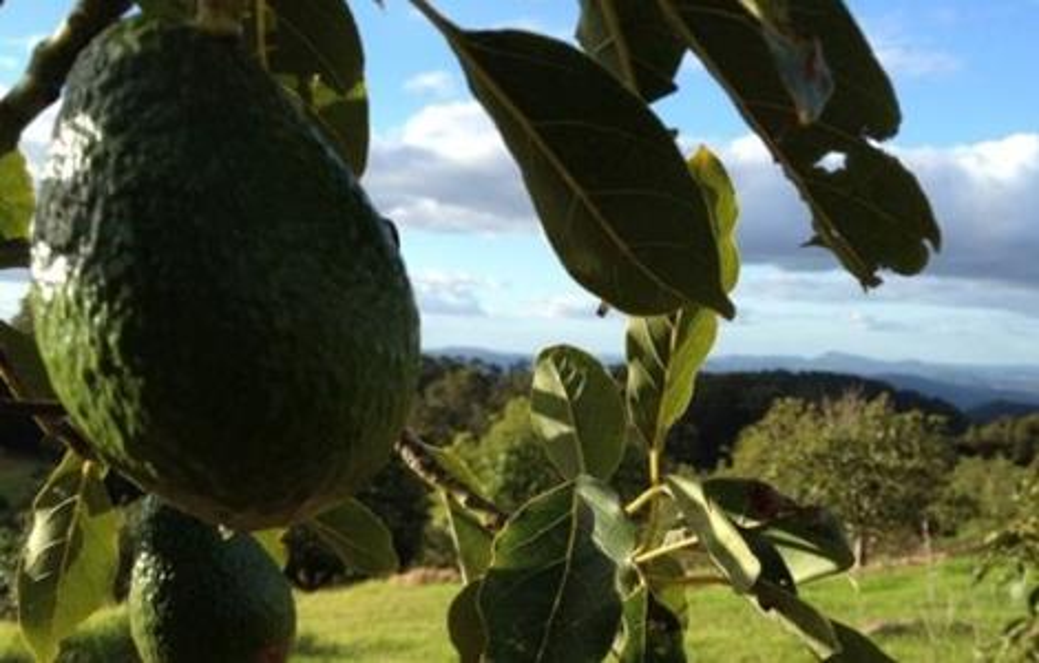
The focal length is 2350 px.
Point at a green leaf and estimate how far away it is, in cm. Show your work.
Position in the image: (684, 328)
Edges: (644, 440), (723, 169)
Apparent size = sqrt((723 - 644)^2 + (440 - 169)^2) = 282 px
Actual size: about 10.7 cm
Distance from the camera = focal length * actual size / apparent size = 2350 * 10.7 / 282 = 89.2 cm
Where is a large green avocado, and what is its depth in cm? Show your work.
Position in the image: (217, 286)
Edges: (116, 29), (306, 516)
Apparent size = sqrt((306 - 116)^2 + (516 - 29)^2) = 523 px
Actual size: about 12.9 cm
Distance from the camera = focal length * actual size / apparent size = 2350 * 12.9 / 523 = 58.0 cm
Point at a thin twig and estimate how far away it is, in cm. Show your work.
Position in the image: (445, 480)
Edges: (399, 440), (502, 524)
Apparent size = sqrt((502 - 399)^2 + (524 - 440)^2) = 133 px
Actual size: about 4.7 cm
Distance from the camera = focal length * actual size / apparent size = 2350 * 4.7 / 133 = 83.0 cm
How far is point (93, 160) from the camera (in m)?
0.595
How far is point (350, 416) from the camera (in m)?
0.576
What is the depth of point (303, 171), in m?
0.588
